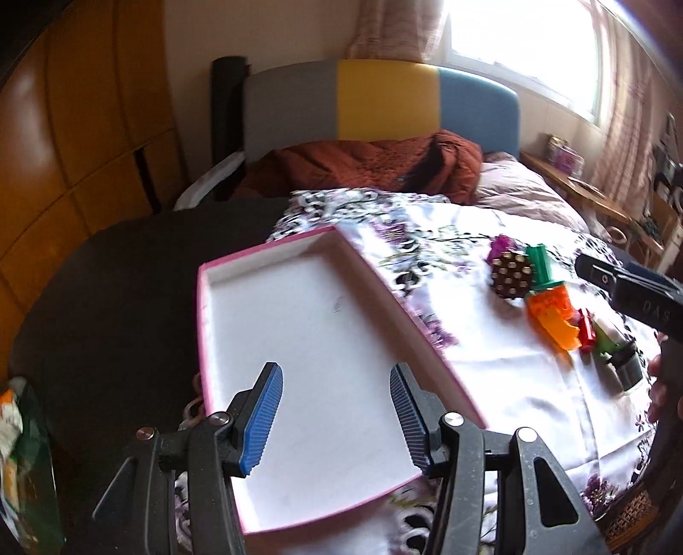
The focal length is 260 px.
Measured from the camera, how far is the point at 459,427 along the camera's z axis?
0.226ft

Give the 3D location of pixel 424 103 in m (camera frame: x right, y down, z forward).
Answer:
(0.321, -0.708, 0.723)

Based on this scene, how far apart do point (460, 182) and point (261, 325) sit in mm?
638

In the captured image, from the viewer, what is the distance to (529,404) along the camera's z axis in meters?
0.188

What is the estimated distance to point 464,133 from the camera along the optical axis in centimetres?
76.2

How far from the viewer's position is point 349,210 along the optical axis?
43.3 centimetres

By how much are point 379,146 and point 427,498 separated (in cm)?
89.2

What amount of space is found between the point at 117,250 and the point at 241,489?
1.820 feet

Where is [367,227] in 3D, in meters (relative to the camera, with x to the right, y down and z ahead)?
(0.050, -0.109, 0.395)

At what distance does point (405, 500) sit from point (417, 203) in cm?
46.5

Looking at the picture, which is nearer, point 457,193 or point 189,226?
point 189,226

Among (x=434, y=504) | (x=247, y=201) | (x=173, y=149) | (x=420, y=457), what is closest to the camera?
(x=420, y=457)

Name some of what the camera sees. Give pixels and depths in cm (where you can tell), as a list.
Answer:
- pink-edged white tray (222,273): 31.5 cm
- dark round table (107,299)
- wooden wardrobe (64,150)

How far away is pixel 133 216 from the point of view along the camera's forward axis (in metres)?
0.845

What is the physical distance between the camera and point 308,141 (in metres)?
0.852

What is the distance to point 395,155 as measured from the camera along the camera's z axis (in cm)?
68.7

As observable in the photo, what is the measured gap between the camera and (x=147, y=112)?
742 mm

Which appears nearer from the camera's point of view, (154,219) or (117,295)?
(117,295)
